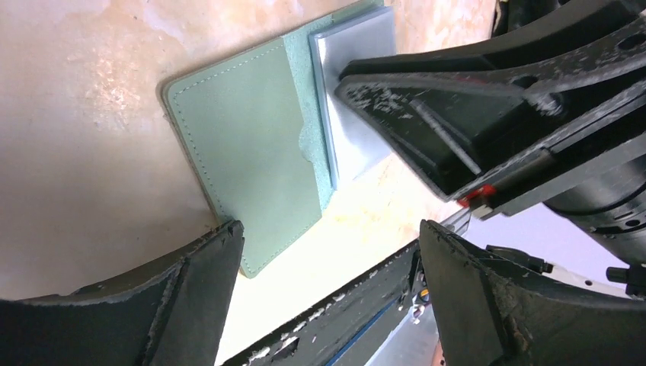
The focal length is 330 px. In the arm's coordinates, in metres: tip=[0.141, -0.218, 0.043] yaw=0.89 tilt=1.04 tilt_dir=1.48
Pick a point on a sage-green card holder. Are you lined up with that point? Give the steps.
Sage-green card holder: pixel (243, 106)
Going straight down, the gripper lands at: (267, 204)
Error right in the image ≈ -0.013 m
Error up in the image ≈ 0.051 m
Image right, in the arm's axes = (cos(yaw), sin(yaw)) = (cos(0.89), sin(0.89)) = (0.629, 0.777)
Image up, in the arm's axes = (-sin(yaw), cos(yaw)) = (-0.777, 0.629)
Move = error right × image right + error up × image up = -0.013 × (0.629, 0.777) + 0.051 × (-0.777, 0.629) = (-0.048, 0.022) m
Goal = tip + move = (0.141, -0.218) + (-0.048, 0.022) = (0.093, -0.196) m
Distance to move = √((-0.048)² + 0.022²) = 0.053 m
Lined up (within 0.02 m)? 0.053 ≥ 0.02, so no
